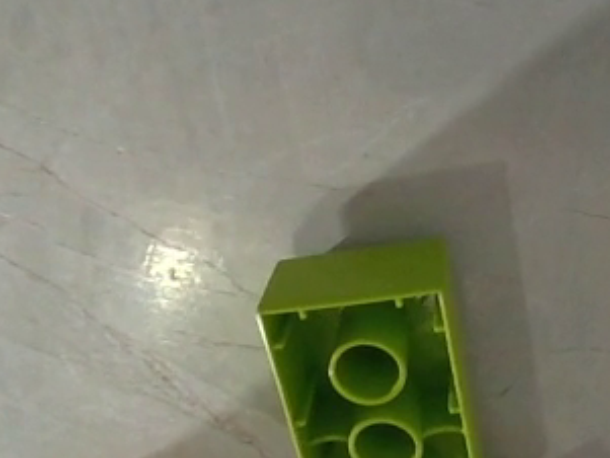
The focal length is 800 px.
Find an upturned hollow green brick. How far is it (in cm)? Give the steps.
Location: (371, 408)
Opposite edges: (293, 434), (470, 407)
Size in pixels = sqrt((470 - 293)**2 + (434 - 407)**2) = 179 px
Actual size ~ 3.2 cm
Distance = focal length * actual size / size in pixels = 800 * 3.2 / 179 = 14.3 cm
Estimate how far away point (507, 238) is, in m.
0.145
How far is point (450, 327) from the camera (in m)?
0.128
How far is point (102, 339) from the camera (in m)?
0.170
